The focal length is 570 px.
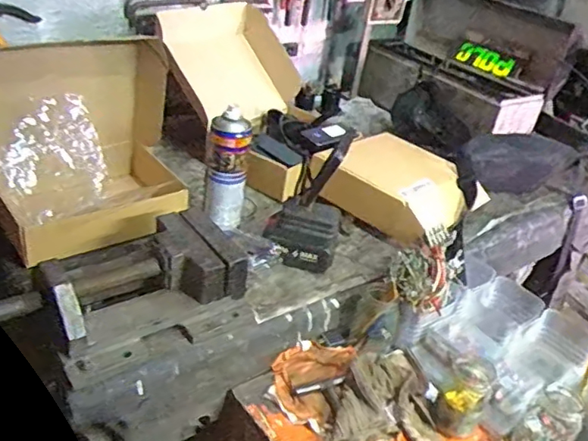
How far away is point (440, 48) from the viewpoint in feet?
5.66

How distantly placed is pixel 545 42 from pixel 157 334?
132.3 centimetres

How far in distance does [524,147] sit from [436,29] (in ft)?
1.97

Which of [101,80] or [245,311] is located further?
[101,80]

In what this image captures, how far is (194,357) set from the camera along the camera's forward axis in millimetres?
735

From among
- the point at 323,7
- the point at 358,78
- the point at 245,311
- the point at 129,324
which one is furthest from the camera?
the point at 358,78

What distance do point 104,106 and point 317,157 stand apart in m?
0.38

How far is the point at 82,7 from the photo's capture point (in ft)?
3.50

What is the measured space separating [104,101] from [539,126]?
1061 mm

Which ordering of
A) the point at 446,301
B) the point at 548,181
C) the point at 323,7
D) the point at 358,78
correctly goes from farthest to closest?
the point at 358,78, the point at 323,7, the point at 548,181, the point at 446,301

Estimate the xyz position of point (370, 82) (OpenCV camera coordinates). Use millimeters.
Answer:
(215, -390, 1633)

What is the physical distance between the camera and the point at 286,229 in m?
0.89

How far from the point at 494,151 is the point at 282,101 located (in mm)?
572

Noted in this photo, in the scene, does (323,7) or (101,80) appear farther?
(323,7)

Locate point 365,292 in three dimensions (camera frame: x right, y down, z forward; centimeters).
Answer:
(10.8, 10.9, 87.3)

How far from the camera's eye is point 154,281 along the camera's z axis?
0.76m

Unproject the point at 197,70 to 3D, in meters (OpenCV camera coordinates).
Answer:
(-0.227, -0.351, 1.335)

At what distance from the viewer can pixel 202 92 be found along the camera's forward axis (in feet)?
4.58

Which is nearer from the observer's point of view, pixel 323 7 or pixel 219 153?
pixel 219 153

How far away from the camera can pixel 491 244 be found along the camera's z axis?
1107mm

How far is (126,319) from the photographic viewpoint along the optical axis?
0.72 meters

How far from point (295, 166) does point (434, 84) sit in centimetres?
55.6

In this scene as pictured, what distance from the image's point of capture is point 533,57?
1.54 meters
